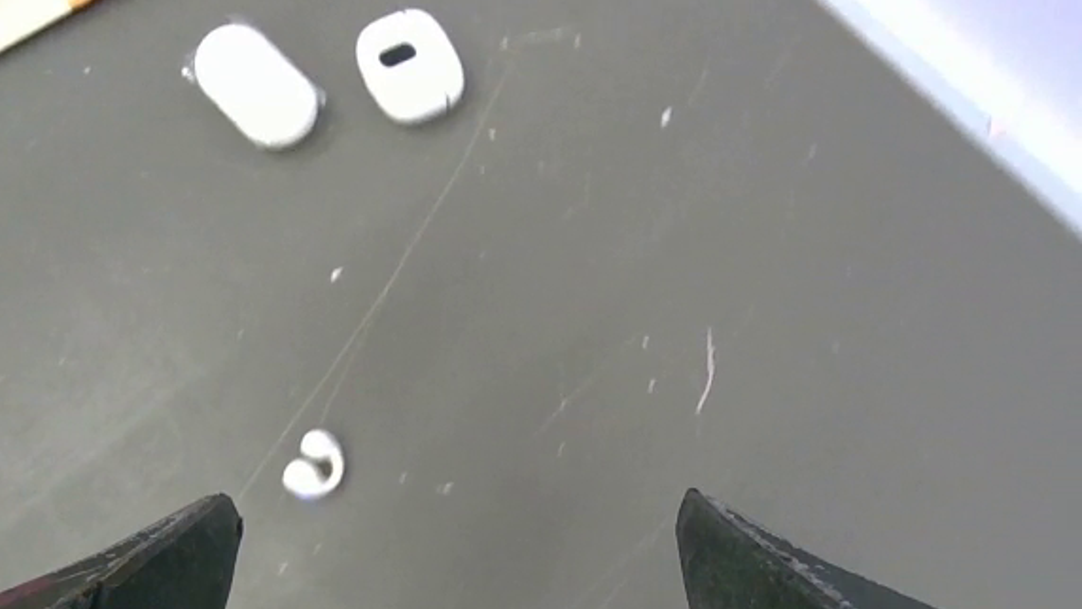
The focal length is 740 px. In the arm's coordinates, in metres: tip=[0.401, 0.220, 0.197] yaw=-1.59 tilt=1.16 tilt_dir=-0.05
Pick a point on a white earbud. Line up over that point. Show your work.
White earbud: pixel (311, 475)
Going straight down, the gripper lands at: (429, 577)
Offset right in the picture ≈ -0.052 m
Offset up in the picture ≈ 0.041 m
Picture right, in the arm's axes = (cos(yaw), sin(yaw)) = (cos(-1.59), sin(-1.59)) = (-0.019, -1.000)
Picture up, in the arm's axes = (-sin(yaw), cos(yaw)) = (1.000, -0.019)
Move = offset right * picture right + offset up * picture up = -0.052 * (-0.019, -1.000) + 0.041 * (1.000, -0.019) = (0.042, 0.051) m
New position = tip + move = (0.401, 0.220) + (0.042, 0.051) = (0.443, 0.271) m
Distance to move = sqrt(0.042^2 + 0.051^2) = 0.066 m
Already lined up (within 0.02 m)? 0.066 >= 0.02, so no
